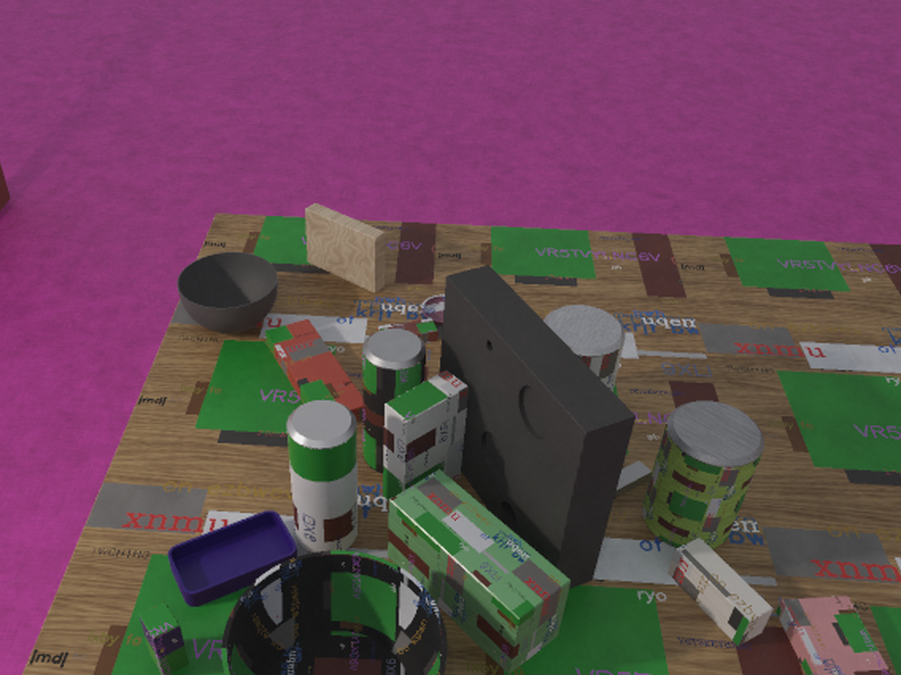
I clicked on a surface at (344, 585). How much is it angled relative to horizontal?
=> 80 deg.
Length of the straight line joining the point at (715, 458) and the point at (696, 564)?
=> 9cm.
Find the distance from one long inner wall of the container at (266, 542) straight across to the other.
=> 5cm.
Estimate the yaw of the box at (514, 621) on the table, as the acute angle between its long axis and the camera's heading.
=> 45 deg.
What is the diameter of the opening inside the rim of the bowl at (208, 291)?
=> 10cm.
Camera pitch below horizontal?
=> 38 deg.
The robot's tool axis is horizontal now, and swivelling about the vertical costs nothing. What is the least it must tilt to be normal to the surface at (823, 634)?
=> 90 deg.
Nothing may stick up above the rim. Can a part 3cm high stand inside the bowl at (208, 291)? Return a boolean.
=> True
